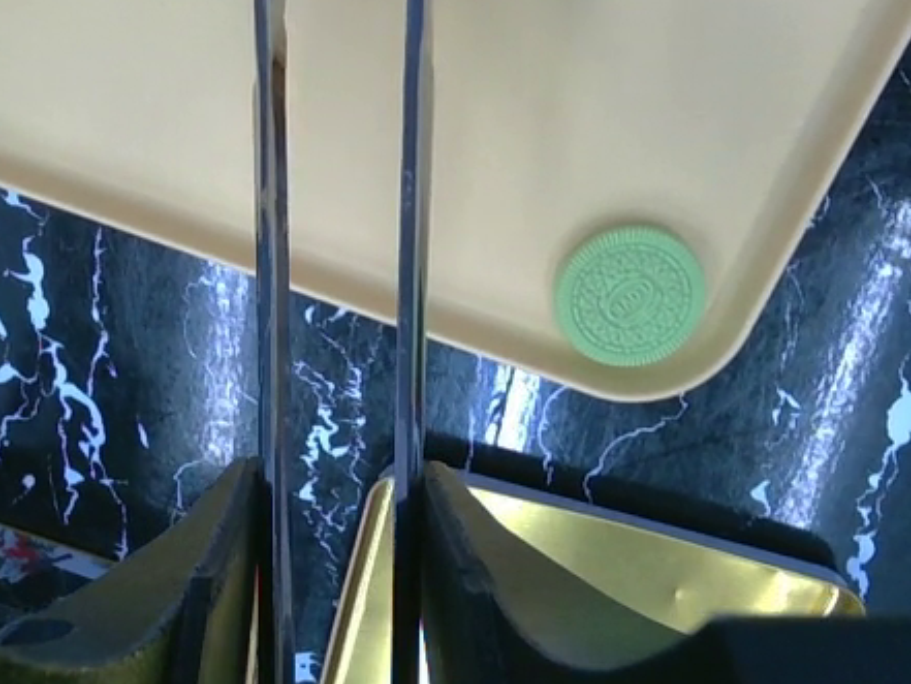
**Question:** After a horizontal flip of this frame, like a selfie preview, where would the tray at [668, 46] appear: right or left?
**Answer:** left

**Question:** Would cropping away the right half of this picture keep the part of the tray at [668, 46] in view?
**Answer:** no

